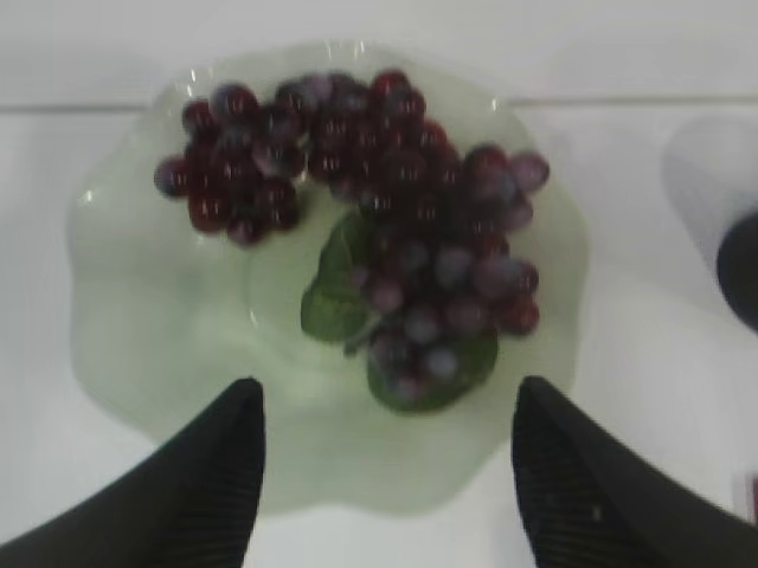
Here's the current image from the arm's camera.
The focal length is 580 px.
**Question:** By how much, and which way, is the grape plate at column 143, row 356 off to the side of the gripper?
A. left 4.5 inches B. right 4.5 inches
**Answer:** A

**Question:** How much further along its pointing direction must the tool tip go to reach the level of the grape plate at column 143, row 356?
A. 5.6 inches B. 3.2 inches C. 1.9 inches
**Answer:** A

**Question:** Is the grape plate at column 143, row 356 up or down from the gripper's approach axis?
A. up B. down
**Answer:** B

